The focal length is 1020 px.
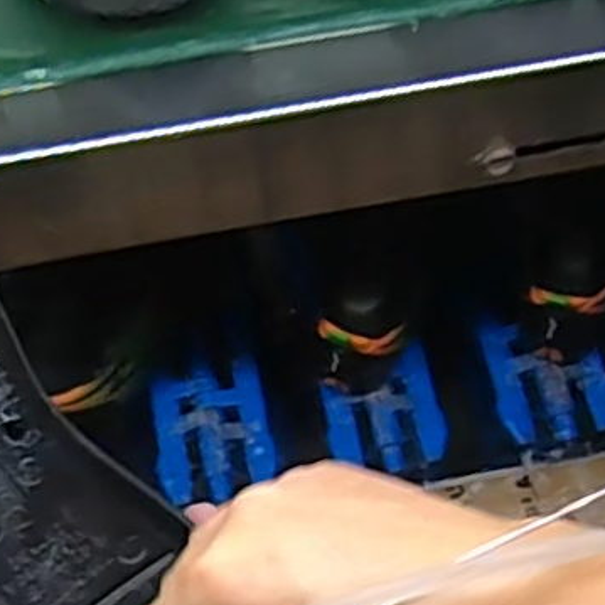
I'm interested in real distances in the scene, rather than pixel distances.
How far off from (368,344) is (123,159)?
279 mm

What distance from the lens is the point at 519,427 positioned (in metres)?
0.867

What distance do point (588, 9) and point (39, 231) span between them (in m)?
0.531

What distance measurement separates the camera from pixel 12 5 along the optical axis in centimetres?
50.1

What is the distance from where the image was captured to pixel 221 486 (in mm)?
830

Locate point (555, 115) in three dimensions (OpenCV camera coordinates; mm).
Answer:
(239, -171, 1010)

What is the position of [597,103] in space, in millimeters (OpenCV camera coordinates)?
(273, -179, 991)

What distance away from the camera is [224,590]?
267mm

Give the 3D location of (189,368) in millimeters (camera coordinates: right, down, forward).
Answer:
(-97, 58, 876)

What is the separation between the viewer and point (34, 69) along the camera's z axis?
477mm

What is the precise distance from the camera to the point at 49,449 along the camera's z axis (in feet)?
1.340

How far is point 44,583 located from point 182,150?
21.72 inches

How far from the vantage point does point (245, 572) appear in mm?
267

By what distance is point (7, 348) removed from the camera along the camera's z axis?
40.7 centimetres

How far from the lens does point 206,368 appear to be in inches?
34.46
